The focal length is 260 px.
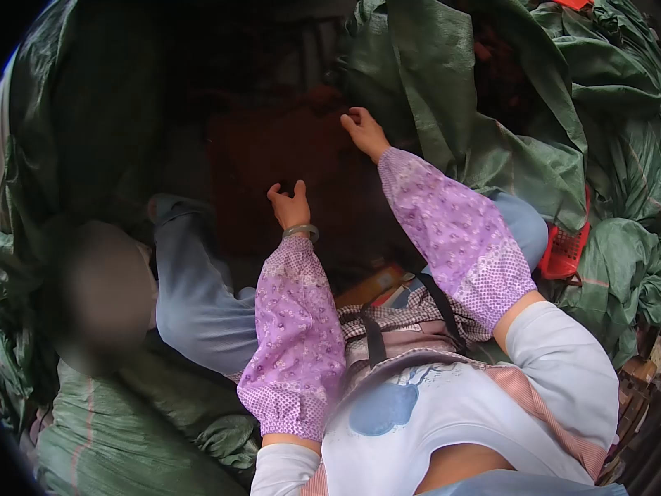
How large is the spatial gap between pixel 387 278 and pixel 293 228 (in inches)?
15.15

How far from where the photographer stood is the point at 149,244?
2.166ft

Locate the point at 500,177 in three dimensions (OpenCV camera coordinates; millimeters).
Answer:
(389, -165, 475)

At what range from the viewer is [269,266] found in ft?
1.108

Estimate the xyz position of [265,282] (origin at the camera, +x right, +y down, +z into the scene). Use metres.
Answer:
(-0.087, 0.046, 0.332)

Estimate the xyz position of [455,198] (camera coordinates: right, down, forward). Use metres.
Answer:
(0.156, -0.063, 0.288)

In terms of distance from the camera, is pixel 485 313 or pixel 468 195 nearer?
pixel 485 313

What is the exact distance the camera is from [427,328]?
370 mm

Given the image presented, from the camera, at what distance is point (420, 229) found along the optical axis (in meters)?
0.339

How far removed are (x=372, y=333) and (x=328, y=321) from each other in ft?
0.226

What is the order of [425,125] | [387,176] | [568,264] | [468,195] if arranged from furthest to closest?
[568,264] > [425,125] > [387,176] > [468,195]

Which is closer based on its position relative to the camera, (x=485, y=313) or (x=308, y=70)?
(x=485, y=313)

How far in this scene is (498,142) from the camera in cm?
50.9

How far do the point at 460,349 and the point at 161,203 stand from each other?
783 millimetres

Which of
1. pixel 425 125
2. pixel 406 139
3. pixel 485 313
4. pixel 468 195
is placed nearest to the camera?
pixel 485 313

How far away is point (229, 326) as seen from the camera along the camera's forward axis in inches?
13.38

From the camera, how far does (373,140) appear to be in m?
0.385

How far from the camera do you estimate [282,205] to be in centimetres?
39.6

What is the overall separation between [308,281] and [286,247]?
5.8cm

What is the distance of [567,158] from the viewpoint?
0.451m

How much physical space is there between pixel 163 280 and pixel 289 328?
232 mm

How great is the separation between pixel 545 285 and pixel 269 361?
1.030 meters

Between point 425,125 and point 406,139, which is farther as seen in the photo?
point 406,139
